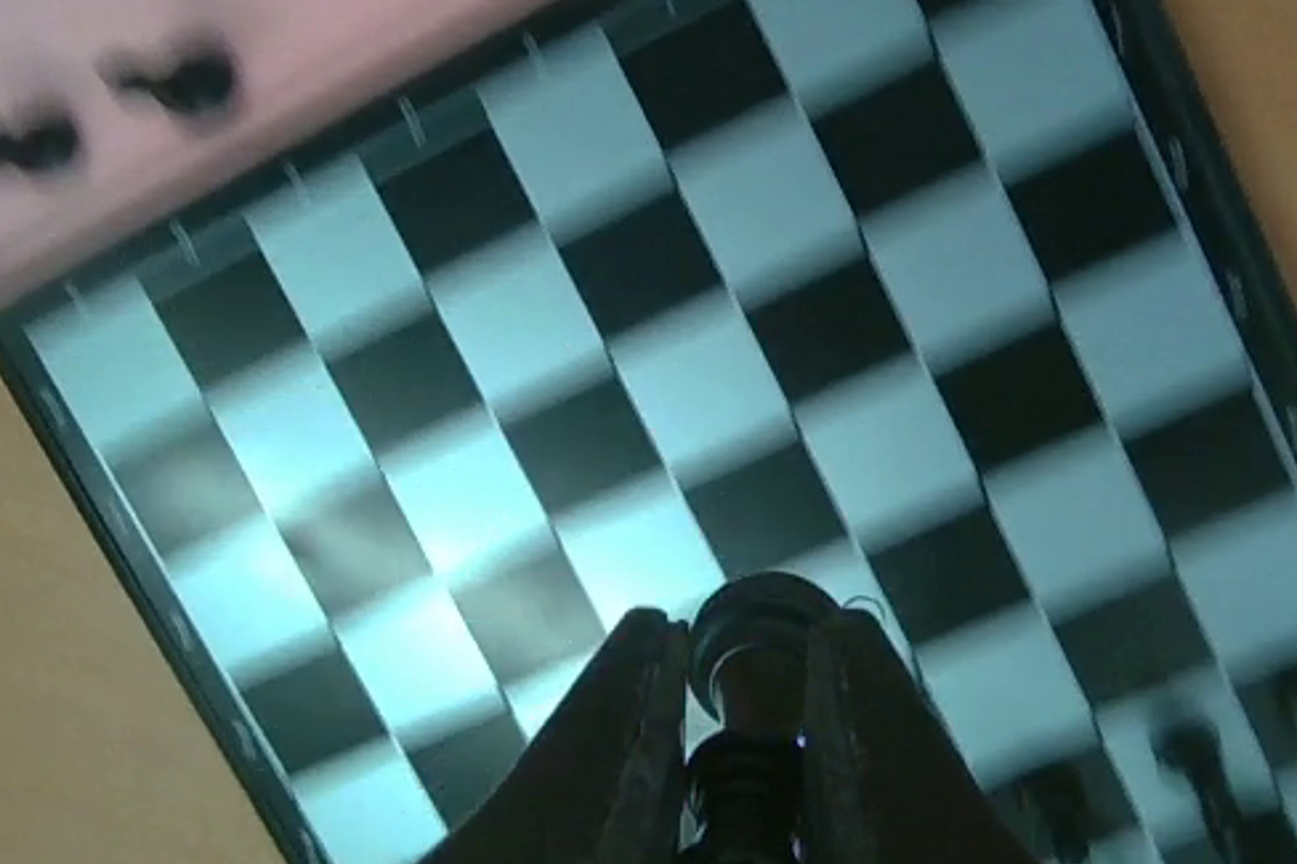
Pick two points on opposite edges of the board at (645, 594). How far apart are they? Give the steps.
Actual span ≈ 27.9 cm
Edge pixels: (240, 773), (1290, 309)
Span in the image = √((1290 - 240)² + (773 - 309)²) = 1148 px
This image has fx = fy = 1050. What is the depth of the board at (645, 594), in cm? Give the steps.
Depth = focal length × actual span / span in the image = 1050 × 27.9 / 1148 = 25.5 cm
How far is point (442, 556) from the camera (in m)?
0.250
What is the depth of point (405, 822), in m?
0.262
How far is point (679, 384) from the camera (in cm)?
23.9
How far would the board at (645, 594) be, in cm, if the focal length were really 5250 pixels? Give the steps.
Depth = focal length × actual span / span in the image = 5250 × 27.9 / 1148 = 127.6 cm
